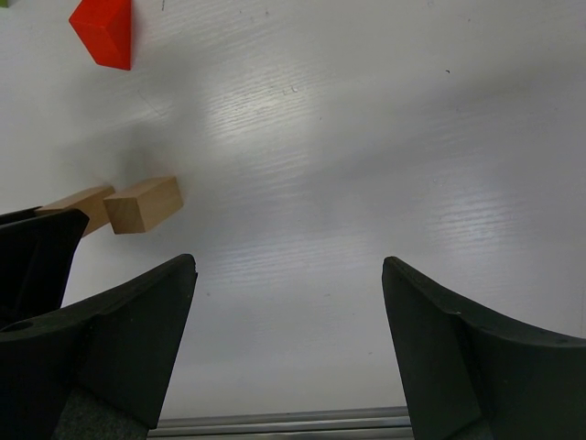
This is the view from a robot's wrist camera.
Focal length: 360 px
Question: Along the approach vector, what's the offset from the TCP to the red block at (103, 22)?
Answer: 142 millimeters.

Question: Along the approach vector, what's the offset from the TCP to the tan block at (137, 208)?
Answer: 65 millimeters.

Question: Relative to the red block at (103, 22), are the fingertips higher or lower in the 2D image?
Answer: Lower.

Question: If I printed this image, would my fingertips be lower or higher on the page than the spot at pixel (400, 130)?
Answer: Lower.

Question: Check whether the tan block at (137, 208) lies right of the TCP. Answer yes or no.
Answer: No.

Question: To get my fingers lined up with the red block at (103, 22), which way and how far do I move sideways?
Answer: 113 millimeters to the left.

